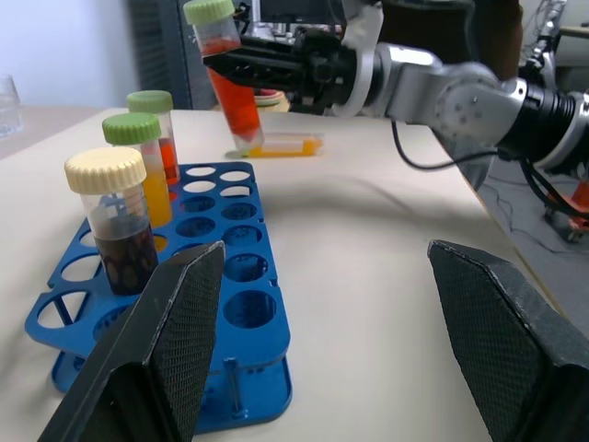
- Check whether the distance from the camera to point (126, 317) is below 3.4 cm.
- No.
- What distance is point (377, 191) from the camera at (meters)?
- Depth: 0.413 m.
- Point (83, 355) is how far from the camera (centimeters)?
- About 16.8 cm.
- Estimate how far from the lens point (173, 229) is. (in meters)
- Around 0.258 m.
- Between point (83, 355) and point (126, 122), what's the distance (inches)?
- roughly 5.5 in
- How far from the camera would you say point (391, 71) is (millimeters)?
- Roughly 295 mm.
